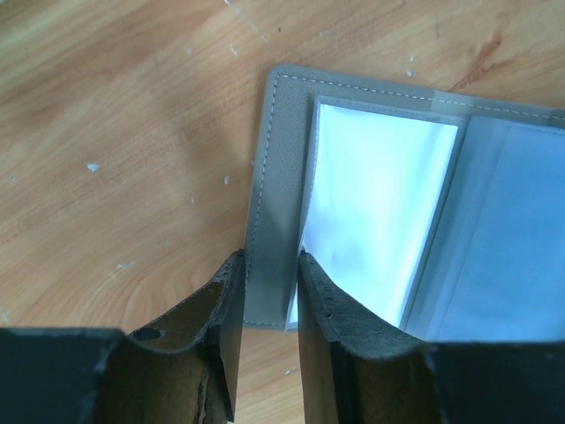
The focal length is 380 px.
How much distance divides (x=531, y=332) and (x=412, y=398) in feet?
0.54

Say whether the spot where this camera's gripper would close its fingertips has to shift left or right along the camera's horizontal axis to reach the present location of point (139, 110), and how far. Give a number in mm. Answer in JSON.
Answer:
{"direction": "left", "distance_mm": 45}

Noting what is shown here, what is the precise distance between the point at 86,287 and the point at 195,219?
53 mm

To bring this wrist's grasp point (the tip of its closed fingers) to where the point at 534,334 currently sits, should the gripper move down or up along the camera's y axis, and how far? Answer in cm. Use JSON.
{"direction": "down", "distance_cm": 3.4}

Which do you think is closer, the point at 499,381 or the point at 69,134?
the point at 499,381

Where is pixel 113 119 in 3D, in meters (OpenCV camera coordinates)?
(-0.058, -0.032, 0.130)

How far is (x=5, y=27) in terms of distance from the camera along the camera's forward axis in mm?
118

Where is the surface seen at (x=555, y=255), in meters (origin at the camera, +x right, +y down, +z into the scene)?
(0.111, 0.018, 0.155)

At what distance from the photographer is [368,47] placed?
131 mm

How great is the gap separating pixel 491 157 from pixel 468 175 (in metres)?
0.01

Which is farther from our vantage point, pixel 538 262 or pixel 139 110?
pixel 538 262

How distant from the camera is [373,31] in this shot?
12.9 cm

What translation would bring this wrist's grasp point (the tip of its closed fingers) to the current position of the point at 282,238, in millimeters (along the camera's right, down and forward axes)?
(4, -8, 1)

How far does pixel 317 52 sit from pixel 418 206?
6.9 centimetres

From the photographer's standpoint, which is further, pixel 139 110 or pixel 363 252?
pixel 363 252

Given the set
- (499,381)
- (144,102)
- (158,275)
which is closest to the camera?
(499,381)

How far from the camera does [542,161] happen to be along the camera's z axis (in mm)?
145

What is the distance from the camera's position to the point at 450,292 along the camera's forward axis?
0.16 meters

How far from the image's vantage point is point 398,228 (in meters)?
0.15

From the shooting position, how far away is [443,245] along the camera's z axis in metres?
0.15

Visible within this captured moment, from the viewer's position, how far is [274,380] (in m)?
0.17

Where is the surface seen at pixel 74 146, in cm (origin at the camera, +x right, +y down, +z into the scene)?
(-7.3, -2.3, 13.2)

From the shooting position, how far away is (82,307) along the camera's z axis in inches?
6.01

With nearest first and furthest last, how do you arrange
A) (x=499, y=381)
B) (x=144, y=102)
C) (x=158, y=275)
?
1. (x=499, y=381)
2. (x=144, y=102)
3. (x=158, y=275)

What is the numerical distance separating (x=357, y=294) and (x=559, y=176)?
3.55 inches

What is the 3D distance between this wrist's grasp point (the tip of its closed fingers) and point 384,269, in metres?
0.05
